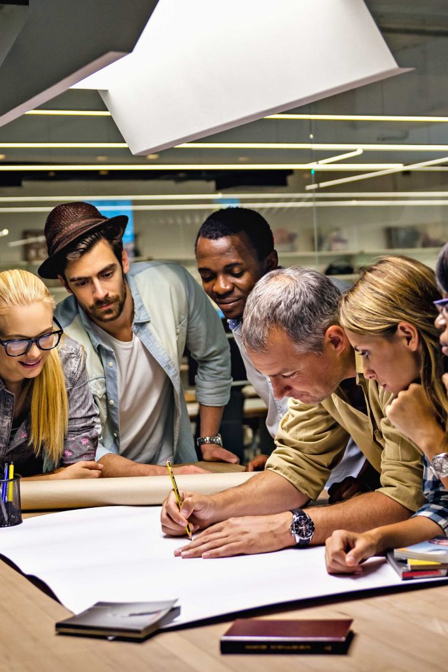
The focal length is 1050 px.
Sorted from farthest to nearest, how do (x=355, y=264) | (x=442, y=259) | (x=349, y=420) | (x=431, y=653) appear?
(x=355, y=264)
(x=349, y=420)
(x=442, y=259)
(x=431, y=653)

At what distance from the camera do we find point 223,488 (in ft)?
8.76

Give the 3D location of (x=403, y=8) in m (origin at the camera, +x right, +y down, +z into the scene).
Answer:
(0.46, -0.83, 2.61)

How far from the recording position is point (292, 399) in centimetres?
244

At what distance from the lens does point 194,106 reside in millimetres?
2409

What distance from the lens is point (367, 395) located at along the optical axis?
2.20 meters

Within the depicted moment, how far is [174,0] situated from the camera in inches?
90.0

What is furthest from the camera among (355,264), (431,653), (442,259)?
(355,264)

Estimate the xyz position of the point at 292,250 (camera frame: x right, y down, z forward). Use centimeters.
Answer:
(22, -28, 335)

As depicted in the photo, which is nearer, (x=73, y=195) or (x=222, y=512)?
(x=222, y=512)

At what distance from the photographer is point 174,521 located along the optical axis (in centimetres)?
225

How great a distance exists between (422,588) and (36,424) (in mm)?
1473

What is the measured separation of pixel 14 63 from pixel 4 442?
1.17 meters

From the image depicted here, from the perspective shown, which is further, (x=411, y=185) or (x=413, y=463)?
(x=411, y=185)

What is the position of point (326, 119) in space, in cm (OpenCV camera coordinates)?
(31, -65, 311)

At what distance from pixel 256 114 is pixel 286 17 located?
232mm

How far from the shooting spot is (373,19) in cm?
176

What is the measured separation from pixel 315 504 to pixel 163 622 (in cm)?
90

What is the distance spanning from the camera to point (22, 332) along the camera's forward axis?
9.71 ft

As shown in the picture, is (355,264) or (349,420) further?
(355,264)

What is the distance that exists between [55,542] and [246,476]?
2.00 ft

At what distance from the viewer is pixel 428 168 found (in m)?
2.53

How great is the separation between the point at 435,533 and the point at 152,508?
909mm
